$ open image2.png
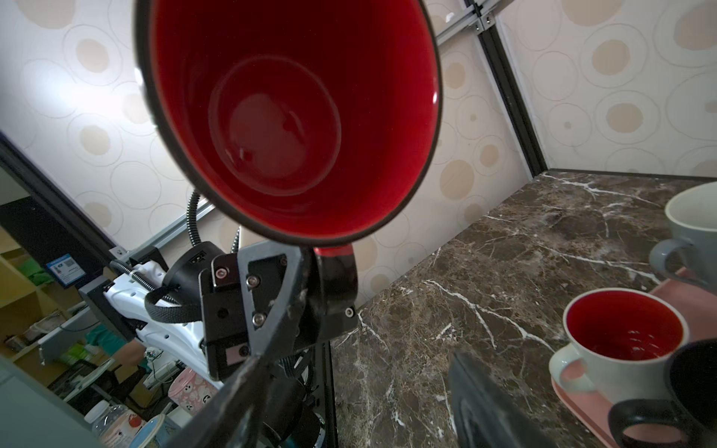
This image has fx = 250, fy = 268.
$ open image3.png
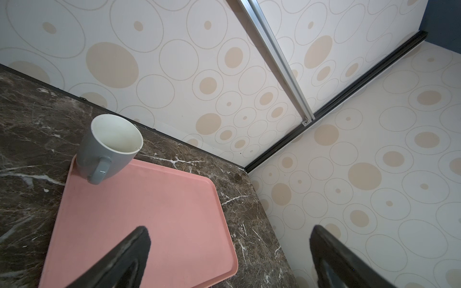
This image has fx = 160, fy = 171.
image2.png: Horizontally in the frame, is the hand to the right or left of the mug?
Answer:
left
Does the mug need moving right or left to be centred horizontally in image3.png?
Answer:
right
